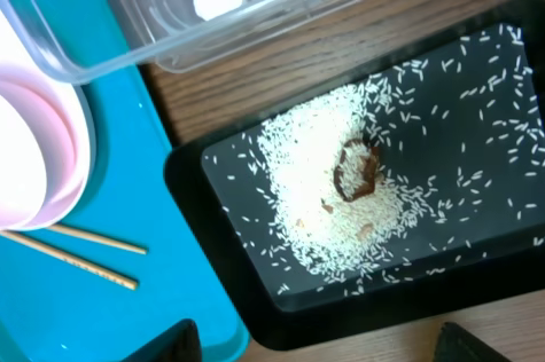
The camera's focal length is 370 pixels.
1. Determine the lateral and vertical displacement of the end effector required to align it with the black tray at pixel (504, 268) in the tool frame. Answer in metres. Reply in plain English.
It's 0.145 m to the right and 0.093 m down.
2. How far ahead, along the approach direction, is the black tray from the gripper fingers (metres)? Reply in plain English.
0.170 m.
